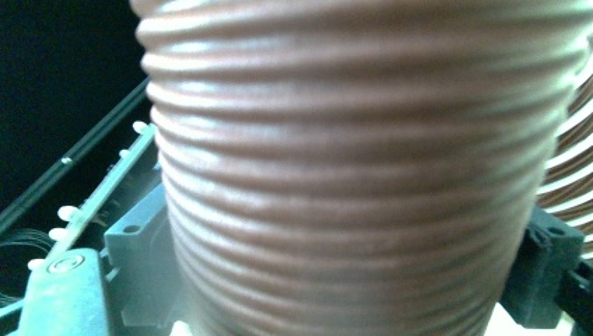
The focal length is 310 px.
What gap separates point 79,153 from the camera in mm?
994

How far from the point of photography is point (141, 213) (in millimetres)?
73

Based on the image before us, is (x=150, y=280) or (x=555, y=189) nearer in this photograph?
(x=150, y=280)

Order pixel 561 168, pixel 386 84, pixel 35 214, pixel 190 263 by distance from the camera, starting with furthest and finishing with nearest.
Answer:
1. pixel 35 214
2. pixel 561 168
3. pixel 190 263
4. pixel 386 84

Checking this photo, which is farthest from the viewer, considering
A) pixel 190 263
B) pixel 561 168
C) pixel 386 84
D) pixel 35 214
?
pixel 35 214

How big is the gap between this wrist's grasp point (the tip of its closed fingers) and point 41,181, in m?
1.150

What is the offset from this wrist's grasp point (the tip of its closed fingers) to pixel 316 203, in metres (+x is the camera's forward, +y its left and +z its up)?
(-0.064, 0.006, 0.001)

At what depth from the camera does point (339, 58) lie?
4.2 centimetres

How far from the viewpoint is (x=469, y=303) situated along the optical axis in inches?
2.40

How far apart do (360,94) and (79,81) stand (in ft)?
3.978

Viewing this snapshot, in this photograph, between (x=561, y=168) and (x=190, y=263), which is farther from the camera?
(x=561, y=168)

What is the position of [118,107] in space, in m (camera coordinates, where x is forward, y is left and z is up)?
(1.073, 0.631, 0.215)

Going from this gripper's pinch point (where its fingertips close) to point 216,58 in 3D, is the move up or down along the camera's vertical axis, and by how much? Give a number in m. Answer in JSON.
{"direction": "up", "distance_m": 0.024}

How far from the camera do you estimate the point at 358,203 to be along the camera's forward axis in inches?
1.89

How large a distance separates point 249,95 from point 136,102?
1234 millimetres

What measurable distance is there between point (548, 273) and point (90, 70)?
1239mm

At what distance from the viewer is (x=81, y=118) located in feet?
3.294

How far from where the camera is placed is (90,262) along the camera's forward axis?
63 millimetres

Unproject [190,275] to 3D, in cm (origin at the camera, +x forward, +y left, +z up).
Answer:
(6.5, 2.3, -2.3)

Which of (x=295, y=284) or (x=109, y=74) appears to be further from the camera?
(x=109, y=74)

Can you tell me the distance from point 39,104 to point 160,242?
3.795 feet

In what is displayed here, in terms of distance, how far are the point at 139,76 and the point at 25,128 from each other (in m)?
0.375

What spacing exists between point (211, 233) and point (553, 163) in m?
0.154

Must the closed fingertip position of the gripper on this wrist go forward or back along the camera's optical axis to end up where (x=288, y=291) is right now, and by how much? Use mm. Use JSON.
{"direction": "back", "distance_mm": 58}

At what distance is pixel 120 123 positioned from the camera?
3.582ft

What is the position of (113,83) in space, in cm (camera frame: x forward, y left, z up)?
(105.1, 63.3, 29.3)

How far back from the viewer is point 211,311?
0.064m
